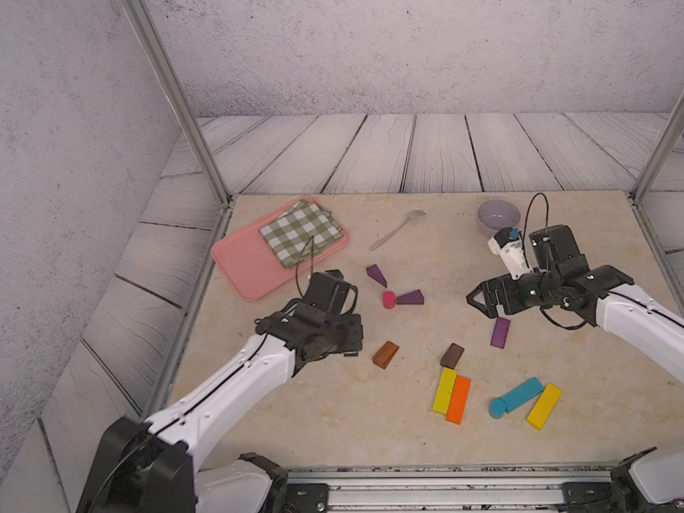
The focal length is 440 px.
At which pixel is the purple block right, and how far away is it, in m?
(502, 327), 0.959 m
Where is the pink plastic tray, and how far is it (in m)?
(301, 233), 1.139 m
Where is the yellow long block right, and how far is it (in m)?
(543, 406), 0.850 m
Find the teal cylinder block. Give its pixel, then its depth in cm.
(533, 387), 88.6 cm
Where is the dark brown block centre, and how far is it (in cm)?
(453, 352), 92.9 cm
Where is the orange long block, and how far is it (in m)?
(457, 406), 0.856 m
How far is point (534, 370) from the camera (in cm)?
91.1
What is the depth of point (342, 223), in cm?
117.6
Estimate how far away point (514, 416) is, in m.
0.848
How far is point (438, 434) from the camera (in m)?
0.830
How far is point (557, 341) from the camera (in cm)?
94.9
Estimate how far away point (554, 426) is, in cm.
83.6
